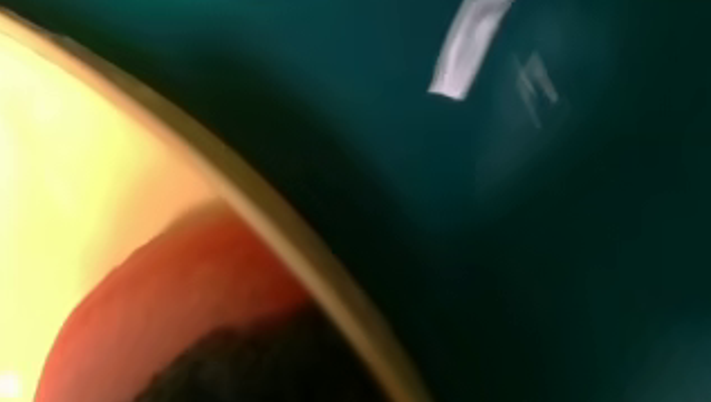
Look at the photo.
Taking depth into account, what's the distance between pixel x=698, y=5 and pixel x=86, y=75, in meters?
0.070

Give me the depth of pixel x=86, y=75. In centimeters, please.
9.3

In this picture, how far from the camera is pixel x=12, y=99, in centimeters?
9.8

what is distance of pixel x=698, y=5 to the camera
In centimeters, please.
7.0

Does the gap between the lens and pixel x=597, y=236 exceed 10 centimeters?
No

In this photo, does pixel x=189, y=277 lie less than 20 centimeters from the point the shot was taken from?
Yes

